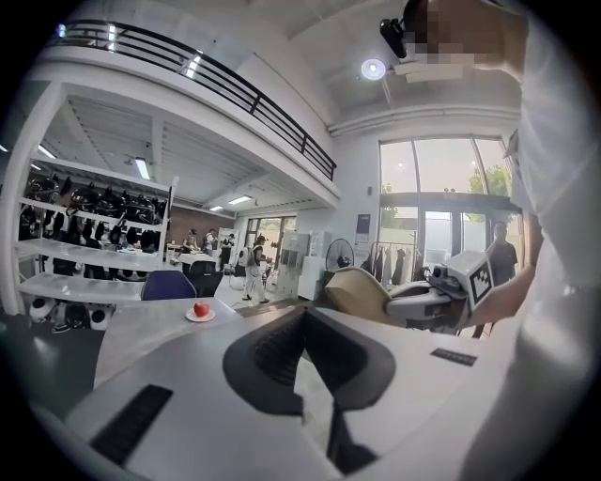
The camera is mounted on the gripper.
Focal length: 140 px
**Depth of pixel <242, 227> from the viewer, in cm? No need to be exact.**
495 centimeters.

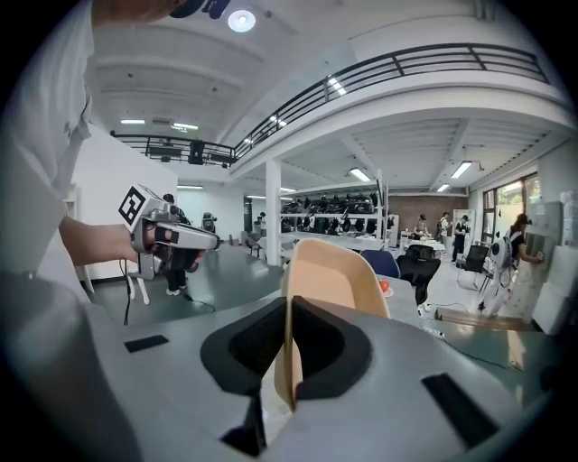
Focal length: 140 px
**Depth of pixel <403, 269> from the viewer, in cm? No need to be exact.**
129 centimeters.

